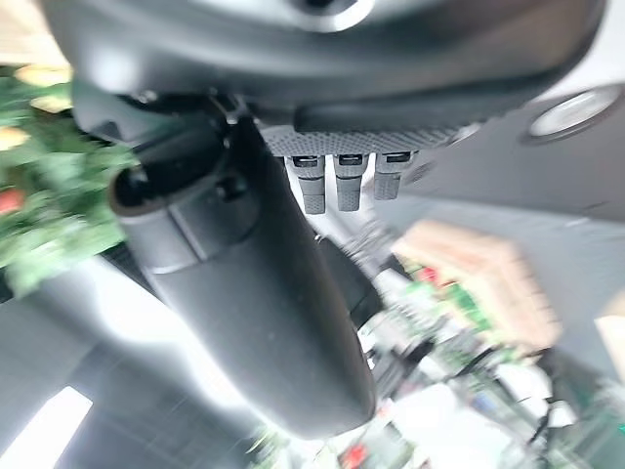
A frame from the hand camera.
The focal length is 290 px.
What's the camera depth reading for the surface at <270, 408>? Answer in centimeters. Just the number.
8.0
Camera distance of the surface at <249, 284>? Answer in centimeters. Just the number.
6.1
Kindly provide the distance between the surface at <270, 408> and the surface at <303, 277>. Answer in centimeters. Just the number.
4.0
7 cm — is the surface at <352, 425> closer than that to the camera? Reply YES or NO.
NO
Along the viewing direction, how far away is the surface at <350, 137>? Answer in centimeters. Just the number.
7.3
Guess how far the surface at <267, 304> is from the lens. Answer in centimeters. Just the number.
6.4
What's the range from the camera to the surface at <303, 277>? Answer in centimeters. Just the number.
6.9
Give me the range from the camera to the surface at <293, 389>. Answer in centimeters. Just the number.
7.7
